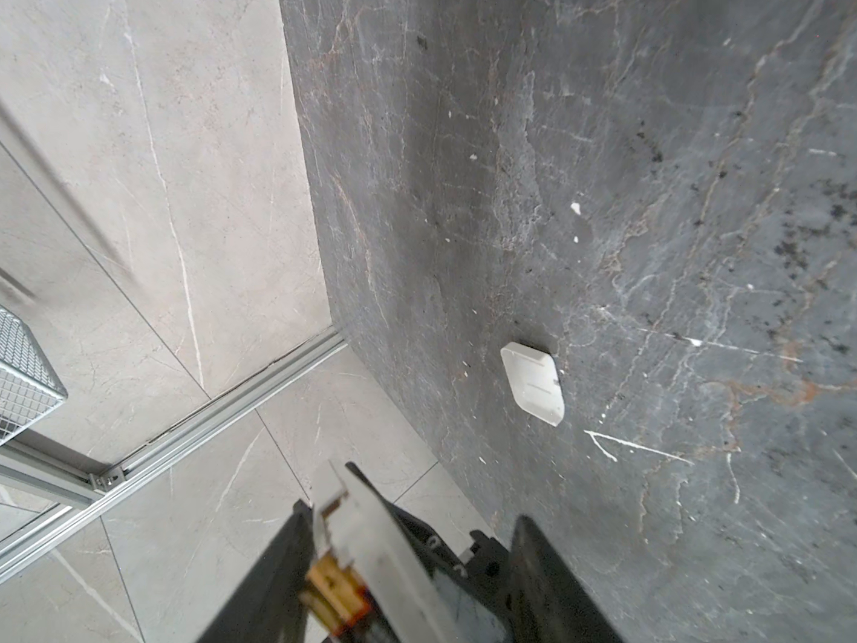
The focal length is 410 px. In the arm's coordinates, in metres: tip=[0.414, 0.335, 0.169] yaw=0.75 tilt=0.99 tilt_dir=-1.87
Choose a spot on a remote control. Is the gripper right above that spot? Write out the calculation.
Remote control: pixel (385, 540)
Going straight down, the gripper lands at: (730, 240)
Error right in the image ≈ 0.003 m
Error up in the image ≈ 0.026 m, after correcting for the viewing angle (in raw pixels, the point is below the landing spot)
Image right, in the arm's axes = (cos(yaw), sin(yaw)) = (cos(0.75), sin(0.75)) = (0.732, 0.682)
Image up, in the arm's axes = (-sin(yaw), cos(yaw)) = (-0.682, 0.732)
Move = error right * image right + error up * image up = 0.003 * (0.732, 0.682) + 0.026 * (-0.682, 0.732) = (-0.016, 0.021) m
Goal = tip + move = (0.414, 0.335) + (-0.016, 0.021) = (0.398, 0.356) m
Length of the move = sqrt((-0.016)^2 + 0.021^2) = 0.026 m
Lined up (within 0.02 m)? 0.026 >= 0.02, so no
